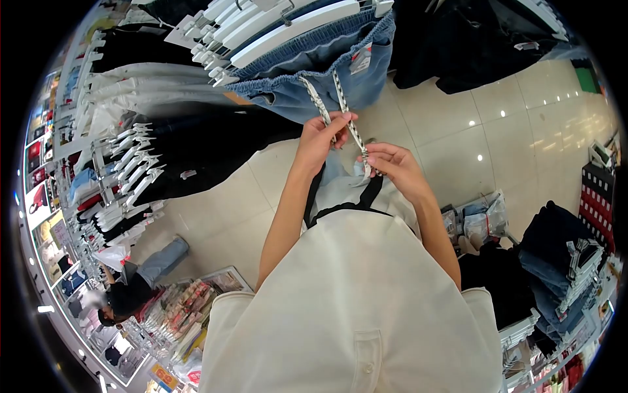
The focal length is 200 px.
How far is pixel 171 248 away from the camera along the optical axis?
1.874 m

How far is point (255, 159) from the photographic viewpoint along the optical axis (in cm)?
150.2

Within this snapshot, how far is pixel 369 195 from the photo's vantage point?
40.7cm

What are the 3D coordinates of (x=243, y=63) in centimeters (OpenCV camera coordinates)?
(-12.2, -22.2, 22.6)

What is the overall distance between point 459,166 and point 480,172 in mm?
235

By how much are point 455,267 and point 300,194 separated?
1.202 feet

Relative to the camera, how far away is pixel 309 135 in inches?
12.98

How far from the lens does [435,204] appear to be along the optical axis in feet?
1.133

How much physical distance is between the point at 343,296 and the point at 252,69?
0.367m

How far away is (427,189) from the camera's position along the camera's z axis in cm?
34.2

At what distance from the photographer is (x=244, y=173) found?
5.173 ft

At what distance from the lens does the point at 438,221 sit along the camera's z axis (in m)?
0.352

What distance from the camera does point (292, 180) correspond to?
0.349 m

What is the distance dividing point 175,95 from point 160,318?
6.285 feet

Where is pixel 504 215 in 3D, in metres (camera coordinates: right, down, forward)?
(1.383, 0.045, 1.065)

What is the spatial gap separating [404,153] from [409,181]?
2.07 inches

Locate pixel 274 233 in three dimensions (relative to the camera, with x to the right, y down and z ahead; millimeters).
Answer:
(-95, 46, 379)

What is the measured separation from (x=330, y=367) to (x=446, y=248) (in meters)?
0.332
